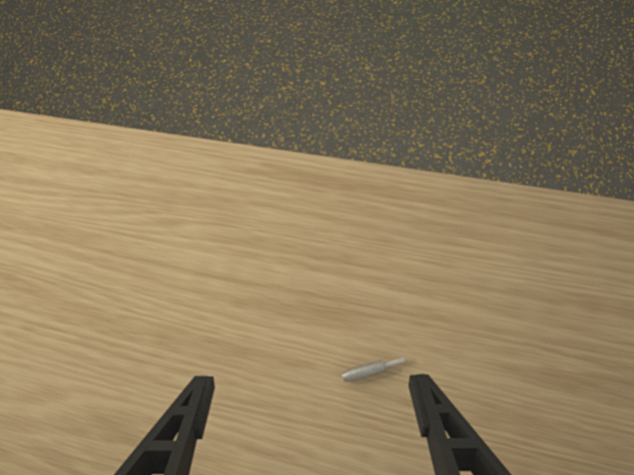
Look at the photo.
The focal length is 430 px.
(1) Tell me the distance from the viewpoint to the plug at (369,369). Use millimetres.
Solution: 336 mm
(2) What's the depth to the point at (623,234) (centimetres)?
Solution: 36.7 cm
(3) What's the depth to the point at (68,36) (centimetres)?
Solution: 173.0 cm
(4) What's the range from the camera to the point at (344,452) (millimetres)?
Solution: 325 mm
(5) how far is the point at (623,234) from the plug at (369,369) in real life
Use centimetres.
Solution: 24.8 cm
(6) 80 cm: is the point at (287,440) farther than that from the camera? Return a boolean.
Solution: false
